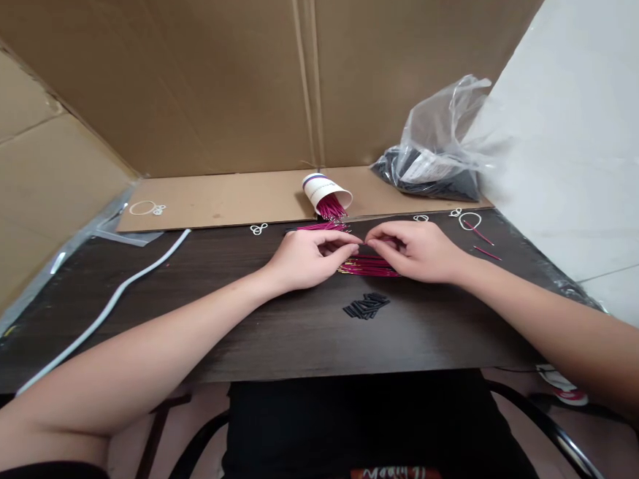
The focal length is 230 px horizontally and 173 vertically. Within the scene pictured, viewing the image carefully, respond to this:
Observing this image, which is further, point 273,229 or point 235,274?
point 273,229

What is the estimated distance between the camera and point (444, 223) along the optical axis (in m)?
0.423

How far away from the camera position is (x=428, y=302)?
31.2cm

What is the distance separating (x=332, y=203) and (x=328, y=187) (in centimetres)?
4.9

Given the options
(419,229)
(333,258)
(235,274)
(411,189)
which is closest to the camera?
(419,229)

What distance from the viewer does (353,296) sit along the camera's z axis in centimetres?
32.4

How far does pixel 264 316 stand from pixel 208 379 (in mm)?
106

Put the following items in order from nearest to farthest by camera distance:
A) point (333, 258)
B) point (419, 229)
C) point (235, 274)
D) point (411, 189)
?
point (419, 229), point (333, 258), point (235, 274), point (411, 189)

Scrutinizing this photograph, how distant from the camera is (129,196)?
521mm

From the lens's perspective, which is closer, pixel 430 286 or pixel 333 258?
pixel 333 258

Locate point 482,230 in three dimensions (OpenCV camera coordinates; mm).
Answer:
(295, -21, 401)

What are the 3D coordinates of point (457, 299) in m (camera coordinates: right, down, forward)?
(0.197, 0.113, 0.314)

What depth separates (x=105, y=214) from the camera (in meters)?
0.494

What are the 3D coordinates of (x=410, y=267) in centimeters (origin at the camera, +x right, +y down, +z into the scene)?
(11.1, 4.4, 27.4)

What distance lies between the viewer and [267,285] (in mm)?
271

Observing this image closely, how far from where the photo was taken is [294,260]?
0.913 ft

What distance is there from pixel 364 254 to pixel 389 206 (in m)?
0.155

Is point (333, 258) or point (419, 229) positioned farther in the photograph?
point (333, 258)

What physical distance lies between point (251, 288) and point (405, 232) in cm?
20.1

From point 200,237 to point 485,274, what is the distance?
1.478 ft

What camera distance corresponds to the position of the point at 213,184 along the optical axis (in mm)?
522

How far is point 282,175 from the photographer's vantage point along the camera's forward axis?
0.533m

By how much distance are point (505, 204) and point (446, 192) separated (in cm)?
10.7
